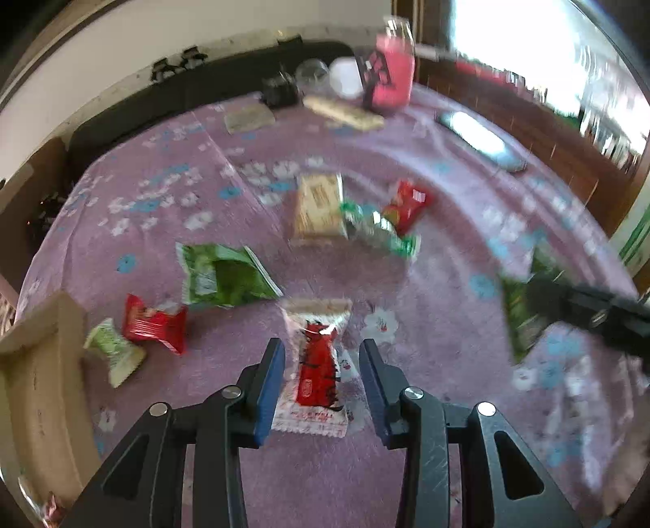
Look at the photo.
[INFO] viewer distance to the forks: not visible
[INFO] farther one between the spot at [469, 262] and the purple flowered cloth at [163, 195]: the purple flowered cloth at [163, 195]
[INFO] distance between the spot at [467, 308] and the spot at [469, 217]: 4 in
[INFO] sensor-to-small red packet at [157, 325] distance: 5 in
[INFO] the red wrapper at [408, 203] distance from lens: 7 in
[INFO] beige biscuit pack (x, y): [319, 209]
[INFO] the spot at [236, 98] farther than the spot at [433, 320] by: 12 in
